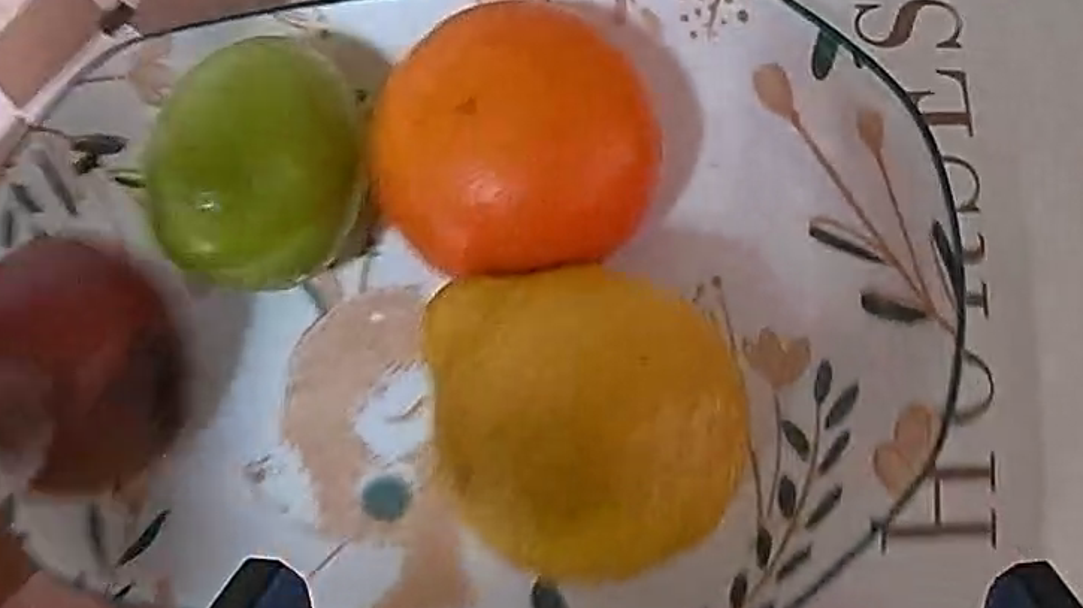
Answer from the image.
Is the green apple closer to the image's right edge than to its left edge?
no
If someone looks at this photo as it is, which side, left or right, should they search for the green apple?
left
